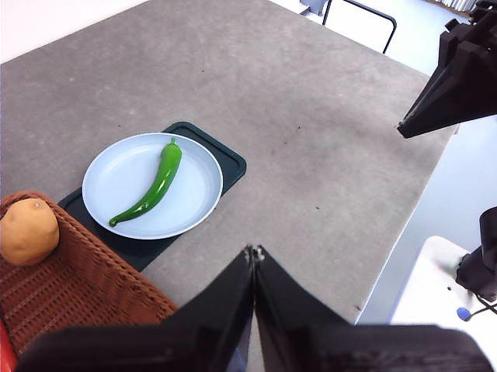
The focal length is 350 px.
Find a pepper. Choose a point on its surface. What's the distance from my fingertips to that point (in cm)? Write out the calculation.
Where the fingertips would meet: at (254, 257), depth ≈ 13.3 cm
Pepper: at (149, 193), depth ≈ 52.3 cm
Forward = object depth - fingertip depth = 52.3 - 13.3 = 39.0 cm
Right of the fingertips ≈ -15.5 cm
Down from the fingertips ≈ -1.7 cm
Distance = √(forward² + right² + down²) = √(39.0² + (-15.5)² + (-1.7)²) = 42.0 cm
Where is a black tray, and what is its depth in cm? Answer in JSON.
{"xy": [226, 159], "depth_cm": 60.0}
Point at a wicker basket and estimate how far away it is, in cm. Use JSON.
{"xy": [78, 287], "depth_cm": 43.5}
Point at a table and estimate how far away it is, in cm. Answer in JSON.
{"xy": [311, 116], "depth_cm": 70.0}
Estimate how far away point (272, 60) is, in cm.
79.7
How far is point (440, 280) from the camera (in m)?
0.508
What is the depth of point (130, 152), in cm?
57.5
